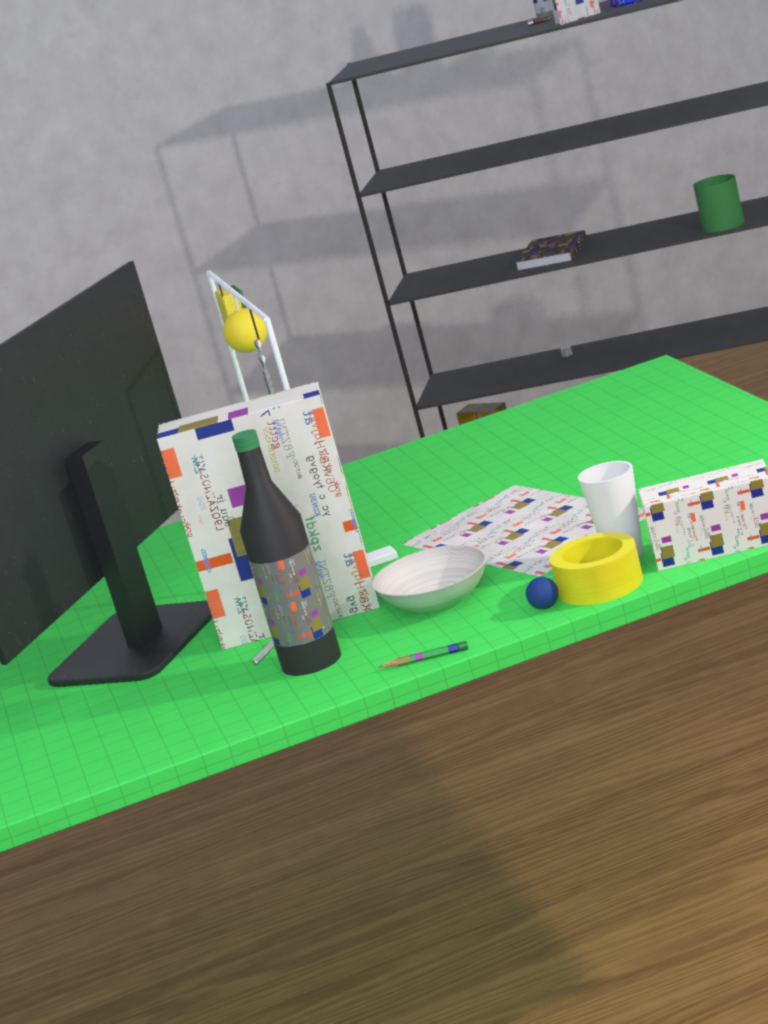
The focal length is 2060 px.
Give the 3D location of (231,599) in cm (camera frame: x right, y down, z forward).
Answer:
(-19.3, 11.1, 260.6)

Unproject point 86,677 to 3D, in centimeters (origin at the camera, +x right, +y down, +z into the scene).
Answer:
(-38.1, 21.2, 263.4)

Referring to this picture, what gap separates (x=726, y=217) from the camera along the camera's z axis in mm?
4065

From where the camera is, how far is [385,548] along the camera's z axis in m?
2.79

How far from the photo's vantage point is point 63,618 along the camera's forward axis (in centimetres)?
289.6

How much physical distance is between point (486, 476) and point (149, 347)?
0.53 meters

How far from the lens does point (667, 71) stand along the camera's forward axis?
18.417 feet

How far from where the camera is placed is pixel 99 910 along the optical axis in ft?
11.86

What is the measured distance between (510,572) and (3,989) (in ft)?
4.44

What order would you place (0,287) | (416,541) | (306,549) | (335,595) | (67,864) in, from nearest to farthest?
(306,549), (335,595), (416,541), (67,864), (0,287)

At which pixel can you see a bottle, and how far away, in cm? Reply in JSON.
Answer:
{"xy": [283, 568], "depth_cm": 243.8}

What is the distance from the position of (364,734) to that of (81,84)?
1.68 metres

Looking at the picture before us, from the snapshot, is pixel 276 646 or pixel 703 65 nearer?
pixel 276 646

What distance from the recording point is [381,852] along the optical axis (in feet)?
11.64

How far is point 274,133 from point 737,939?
8.520 ft

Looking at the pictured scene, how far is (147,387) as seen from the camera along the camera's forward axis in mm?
2805

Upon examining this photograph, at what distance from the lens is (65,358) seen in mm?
2631

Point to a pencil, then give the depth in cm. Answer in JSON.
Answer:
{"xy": [427, 655], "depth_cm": 242.6}

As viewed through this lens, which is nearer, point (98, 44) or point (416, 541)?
point (416, 541)
